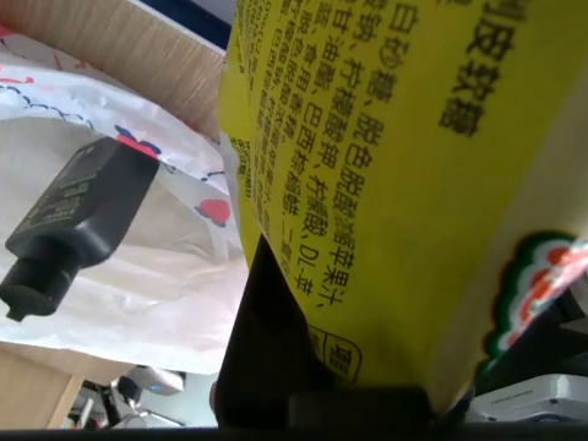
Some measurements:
<question>The spot at pixel <32, 413> or the spot at pixel <71, 141>: which one is farther away from the camera?</question>
<answer>spot at pixel <32, 413></answer>
<question>In this image, which is closer: the spot at pixel <261, 341> or the spot at pixel <216, 281>?</question>
<answer>spot at pixel <261, 341></answer>
<question>Guess how far the spot at pixel <87, 365> is from the lens. Report lengths in mm.</question>
<answer>573</answer>
<question>Is it the spot at pixel <177, 353> or the spot at pixel <140, 123> that's farther from the camera?</question>
<answer>spot at pixel <177, 353></answer>
